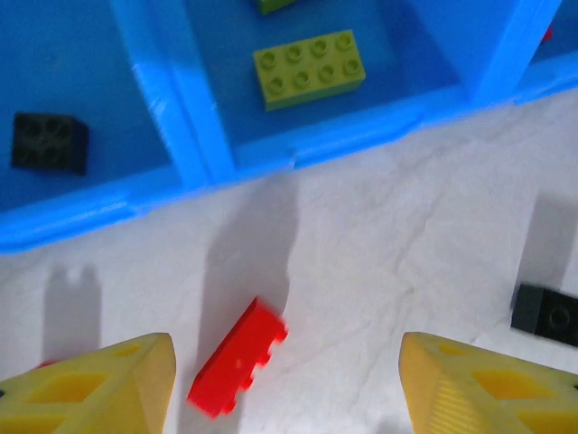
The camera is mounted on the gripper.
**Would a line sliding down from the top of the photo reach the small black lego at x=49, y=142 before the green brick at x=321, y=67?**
no

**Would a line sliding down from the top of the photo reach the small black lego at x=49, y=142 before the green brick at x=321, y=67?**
no

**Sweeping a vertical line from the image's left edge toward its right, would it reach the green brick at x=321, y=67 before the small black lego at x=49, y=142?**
no

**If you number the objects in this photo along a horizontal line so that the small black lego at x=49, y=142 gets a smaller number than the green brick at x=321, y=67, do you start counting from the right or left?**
left

